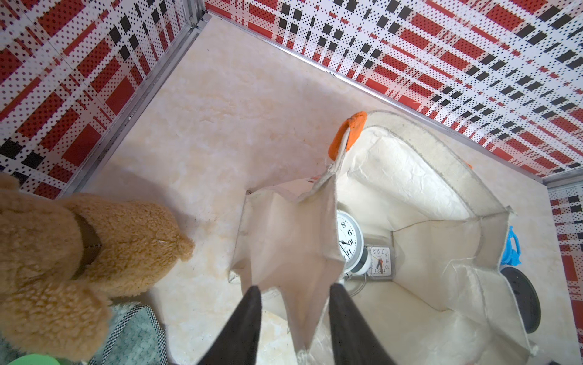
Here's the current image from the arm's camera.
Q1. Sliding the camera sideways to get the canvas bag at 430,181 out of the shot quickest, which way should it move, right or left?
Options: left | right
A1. left

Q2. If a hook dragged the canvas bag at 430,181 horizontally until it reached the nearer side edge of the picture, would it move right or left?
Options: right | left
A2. right

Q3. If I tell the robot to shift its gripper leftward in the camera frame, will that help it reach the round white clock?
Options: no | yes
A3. no

